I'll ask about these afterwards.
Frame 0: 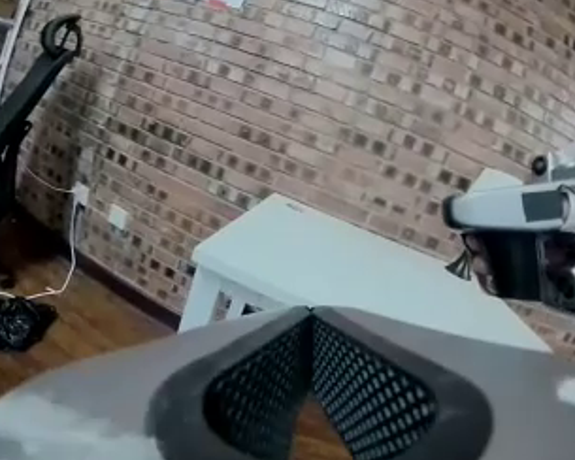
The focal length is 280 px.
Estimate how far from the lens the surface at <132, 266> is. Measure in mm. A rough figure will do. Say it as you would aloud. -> one thousand two hundred twenty-two millimetres
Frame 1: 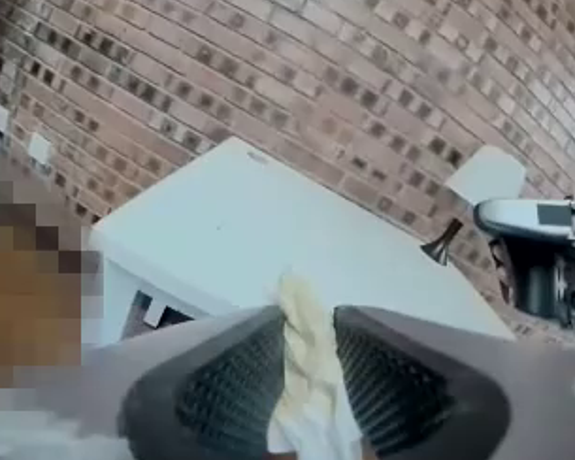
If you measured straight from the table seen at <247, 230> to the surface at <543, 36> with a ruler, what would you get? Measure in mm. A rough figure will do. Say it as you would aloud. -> one thousand one hundred thirteen millimetres
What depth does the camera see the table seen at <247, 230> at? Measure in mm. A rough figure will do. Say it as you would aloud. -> three hundred ninety-two millimetres
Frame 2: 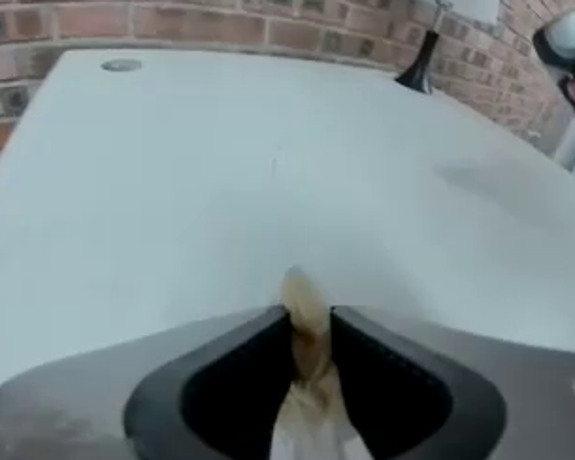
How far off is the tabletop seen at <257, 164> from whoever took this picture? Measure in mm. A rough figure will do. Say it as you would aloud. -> two hundred twenty-four millimetres
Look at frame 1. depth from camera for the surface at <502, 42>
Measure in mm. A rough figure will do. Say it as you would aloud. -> six hundred twenty millimetres
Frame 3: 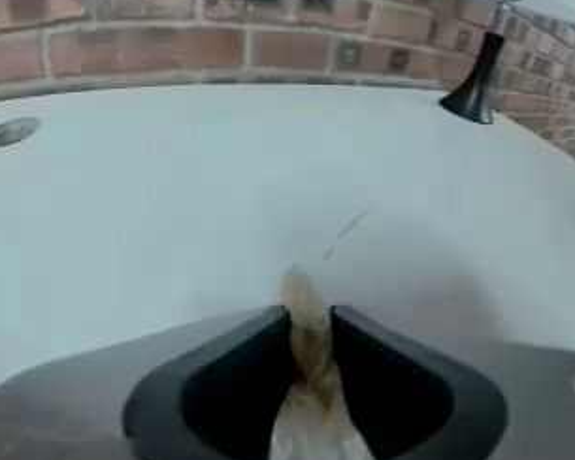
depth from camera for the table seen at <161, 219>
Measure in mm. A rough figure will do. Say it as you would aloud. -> one hundred fifty-nine millimetres
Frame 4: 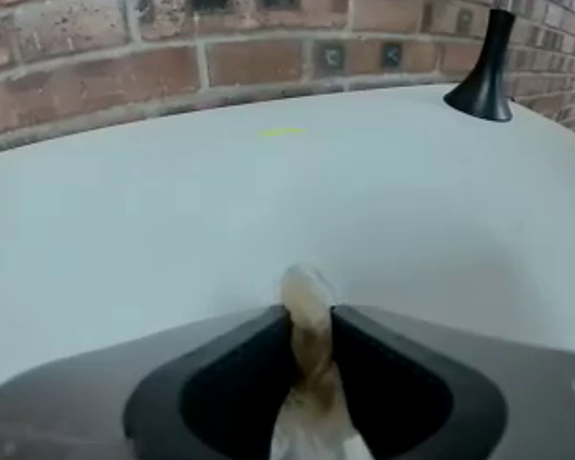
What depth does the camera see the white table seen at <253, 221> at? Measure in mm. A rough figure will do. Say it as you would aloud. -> one hundred seventy-two millimetres
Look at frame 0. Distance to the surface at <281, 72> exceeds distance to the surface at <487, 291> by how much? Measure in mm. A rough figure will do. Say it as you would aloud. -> six hundred eighty-four millimetres
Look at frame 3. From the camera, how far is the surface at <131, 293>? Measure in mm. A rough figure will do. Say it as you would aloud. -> one hundred twenty-six millimetres
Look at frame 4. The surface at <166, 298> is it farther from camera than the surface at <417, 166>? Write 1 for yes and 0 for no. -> 0
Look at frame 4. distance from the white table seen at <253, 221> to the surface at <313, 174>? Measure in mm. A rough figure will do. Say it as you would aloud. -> sixty-four millimetres
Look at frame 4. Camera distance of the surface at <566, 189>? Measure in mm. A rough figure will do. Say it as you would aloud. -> one hundred ninety-two millimetres
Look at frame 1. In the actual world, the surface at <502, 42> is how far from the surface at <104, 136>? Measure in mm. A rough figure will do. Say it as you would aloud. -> one thousand three hundred two millimetres
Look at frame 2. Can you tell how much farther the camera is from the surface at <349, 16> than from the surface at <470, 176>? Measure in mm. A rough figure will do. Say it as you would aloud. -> one hundred ninety-one millimetres
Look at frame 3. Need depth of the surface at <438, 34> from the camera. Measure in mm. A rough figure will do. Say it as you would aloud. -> three hundred seventy-eight millimetres
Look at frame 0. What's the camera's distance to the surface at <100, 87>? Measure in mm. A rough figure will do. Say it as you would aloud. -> one thousand thirty-seven millimetres
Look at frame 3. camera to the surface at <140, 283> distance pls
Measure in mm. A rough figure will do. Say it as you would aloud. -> one hundred thirty millimetres
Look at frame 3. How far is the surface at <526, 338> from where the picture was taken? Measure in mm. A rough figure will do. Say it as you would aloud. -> one hundred twenty-five millimetres
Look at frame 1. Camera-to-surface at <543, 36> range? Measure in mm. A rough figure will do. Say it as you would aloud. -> five hundred ninety-four millimetres
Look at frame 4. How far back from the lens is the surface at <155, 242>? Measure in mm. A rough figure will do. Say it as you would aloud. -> one hundred fifty-nine millimetres
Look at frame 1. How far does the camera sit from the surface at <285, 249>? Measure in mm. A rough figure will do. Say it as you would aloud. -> four hundred four millimetres
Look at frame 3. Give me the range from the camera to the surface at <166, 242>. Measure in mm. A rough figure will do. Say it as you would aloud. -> one hundred forty-nine millimetres
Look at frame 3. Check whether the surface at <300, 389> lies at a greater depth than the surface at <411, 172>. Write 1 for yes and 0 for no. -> 0
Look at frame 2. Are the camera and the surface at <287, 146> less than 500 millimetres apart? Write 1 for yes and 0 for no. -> 1
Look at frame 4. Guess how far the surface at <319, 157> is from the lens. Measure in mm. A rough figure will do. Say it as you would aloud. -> two hundred twenty-four millimetres
